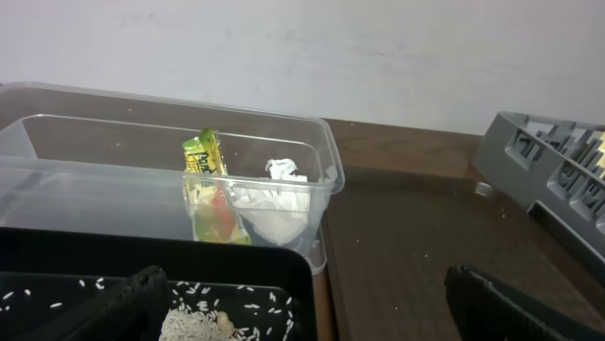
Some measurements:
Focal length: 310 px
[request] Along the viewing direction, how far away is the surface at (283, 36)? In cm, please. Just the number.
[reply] 53.4
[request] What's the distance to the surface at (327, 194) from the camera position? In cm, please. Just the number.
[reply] 26.4
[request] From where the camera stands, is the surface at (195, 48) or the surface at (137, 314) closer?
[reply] surface at (137, 314)
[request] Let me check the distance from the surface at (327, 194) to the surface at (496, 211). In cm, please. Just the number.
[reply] 30.3
